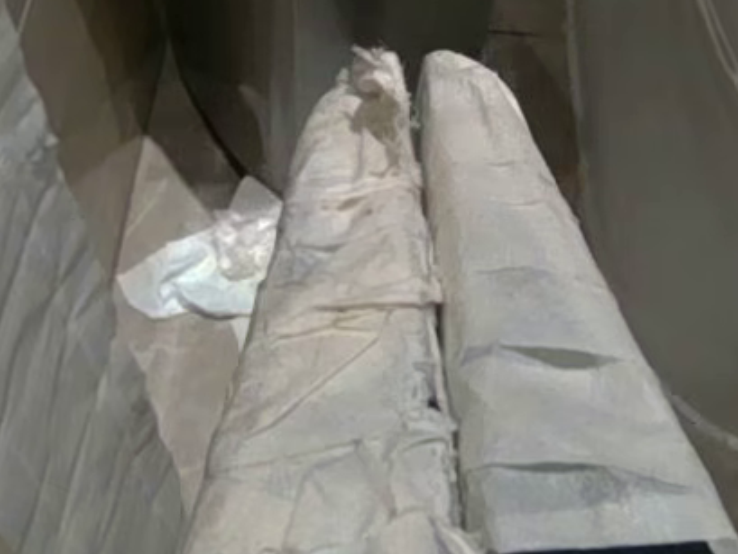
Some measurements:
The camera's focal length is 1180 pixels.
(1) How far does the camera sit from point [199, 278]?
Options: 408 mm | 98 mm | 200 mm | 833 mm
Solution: 833 mm
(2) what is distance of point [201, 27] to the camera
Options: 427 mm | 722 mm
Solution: 722 mm
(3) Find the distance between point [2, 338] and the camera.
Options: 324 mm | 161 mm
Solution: 324 mm
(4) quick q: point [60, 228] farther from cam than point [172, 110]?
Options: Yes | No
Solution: No
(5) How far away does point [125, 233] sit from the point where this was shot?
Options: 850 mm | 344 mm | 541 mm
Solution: 850 mm
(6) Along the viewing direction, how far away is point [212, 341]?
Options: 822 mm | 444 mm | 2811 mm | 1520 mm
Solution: 822 mm
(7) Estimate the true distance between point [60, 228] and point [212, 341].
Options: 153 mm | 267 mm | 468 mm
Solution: 468 mm
